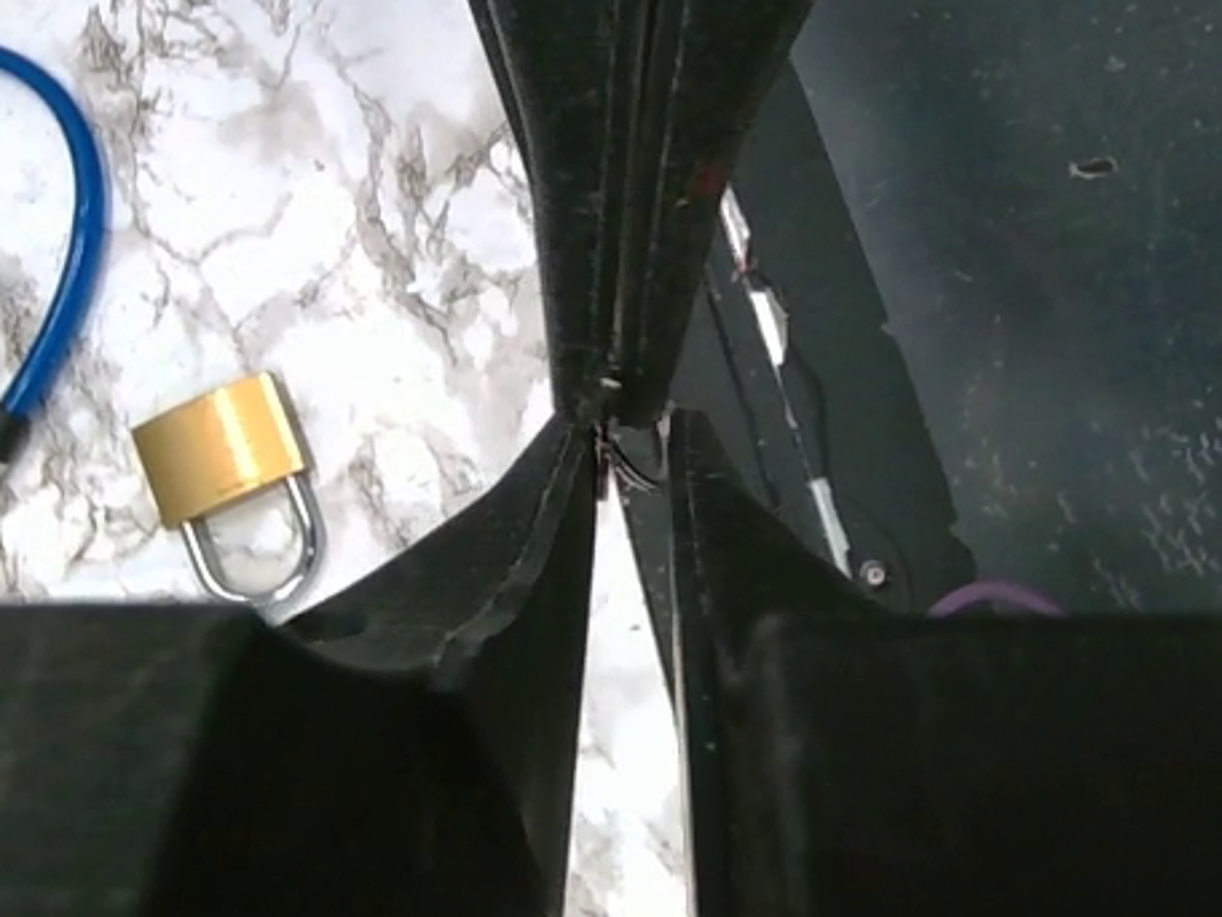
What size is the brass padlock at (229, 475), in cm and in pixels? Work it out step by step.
Actual span ≈ 9.9 cm
Edges: (201, 397), (275, 604)
Span in the image = √((275 - 201)² + (604 - 397)²) = 220 px
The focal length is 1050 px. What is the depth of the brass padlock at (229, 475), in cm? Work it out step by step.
Depth = focal length × actual span / span in the image = 1050 × 9.9 / 220 = 47.2 cm
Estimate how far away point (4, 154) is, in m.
0.52
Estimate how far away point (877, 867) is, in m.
0.03
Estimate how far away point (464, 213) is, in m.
0.53
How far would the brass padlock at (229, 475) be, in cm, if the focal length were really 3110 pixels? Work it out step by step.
Depth = focal length × actual span / span in the image = 3110 × 9.9 / 220 = 139.9 cm
